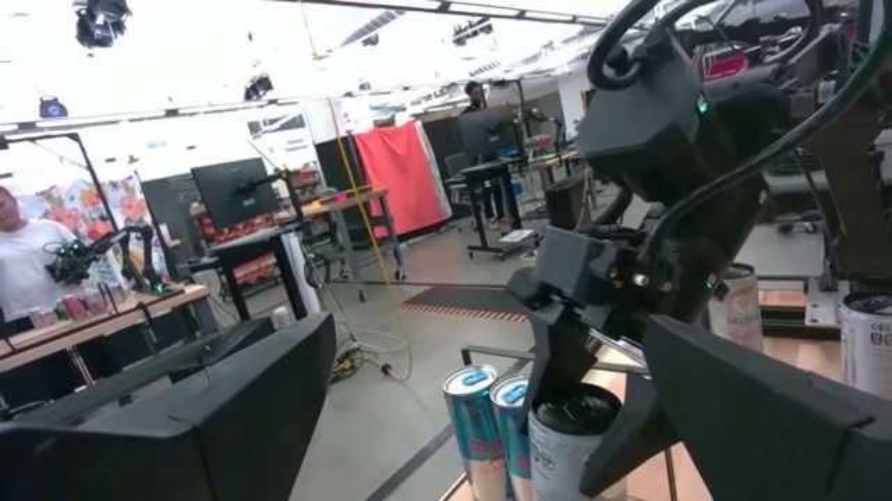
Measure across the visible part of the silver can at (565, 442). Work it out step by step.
Actual span: about 3.8 cm
Edge pixels: (529, 431), (592, 451)
Span in pixels = sqrt((592 - 529)^2 + (451 - 431)^2) = 66 px
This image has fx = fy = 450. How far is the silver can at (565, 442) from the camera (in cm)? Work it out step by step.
Distance = focal length * actual span / span in pixels = 450 * 3.8 / 66 = 25.9 cm
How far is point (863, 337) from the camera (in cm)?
40.5
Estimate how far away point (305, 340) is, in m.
0.09
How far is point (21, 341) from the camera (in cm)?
209.9
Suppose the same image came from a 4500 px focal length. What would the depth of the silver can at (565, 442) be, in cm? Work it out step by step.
Distance = focal length * actual span / span in pixels = 4500 * 3.8 / 66 = 259.1 cm
